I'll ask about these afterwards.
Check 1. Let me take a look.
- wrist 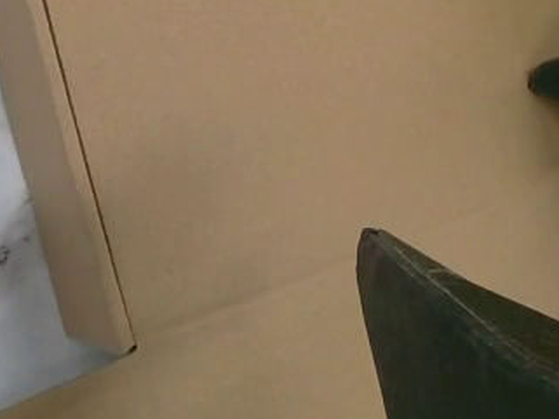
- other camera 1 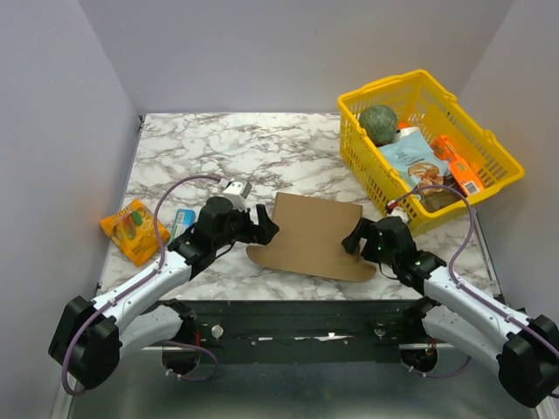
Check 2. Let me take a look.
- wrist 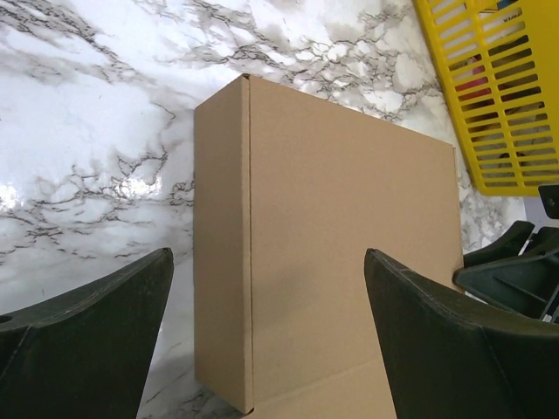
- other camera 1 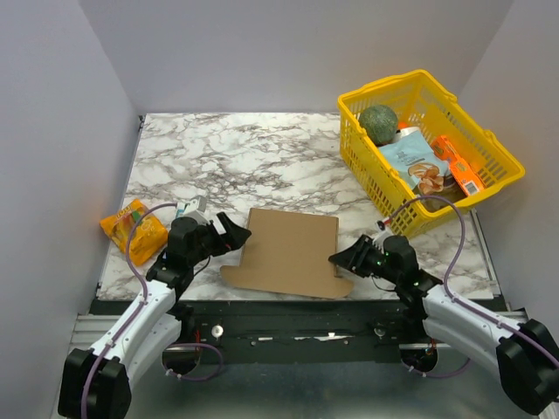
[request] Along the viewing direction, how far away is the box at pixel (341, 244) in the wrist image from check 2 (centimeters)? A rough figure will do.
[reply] 23 cm
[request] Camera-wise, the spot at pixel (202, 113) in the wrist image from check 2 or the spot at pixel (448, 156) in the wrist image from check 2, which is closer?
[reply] the spot at pixel (202, 113) in the wrist image from check 2
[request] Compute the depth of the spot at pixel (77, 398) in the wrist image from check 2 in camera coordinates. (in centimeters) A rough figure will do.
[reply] 8 cm
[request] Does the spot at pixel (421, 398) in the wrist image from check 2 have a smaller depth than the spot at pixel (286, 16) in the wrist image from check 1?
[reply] yes
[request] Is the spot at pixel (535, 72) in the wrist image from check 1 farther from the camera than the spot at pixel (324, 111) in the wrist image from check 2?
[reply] yes
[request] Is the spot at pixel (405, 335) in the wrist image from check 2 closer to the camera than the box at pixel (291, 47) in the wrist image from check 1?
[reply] yes
